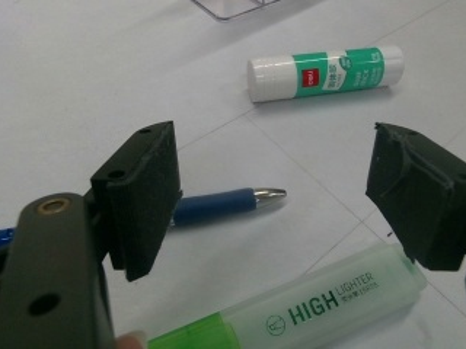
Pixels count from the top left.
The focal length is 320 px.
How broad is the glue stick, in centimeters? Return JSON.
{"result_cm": 2.4}
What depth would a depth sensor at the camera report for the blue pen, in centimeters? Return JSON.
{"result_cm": 14.8}
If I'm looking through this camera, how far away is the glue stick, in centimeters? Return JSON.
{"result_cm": 18.7}
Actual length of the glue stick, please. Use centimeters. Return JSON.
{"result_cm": 9.8}
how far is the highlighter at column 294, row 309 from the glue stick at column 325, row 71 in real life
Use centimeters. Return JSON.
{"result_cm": 13.4}
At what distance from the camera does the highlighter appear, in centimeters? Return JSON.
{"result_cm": 11.6}
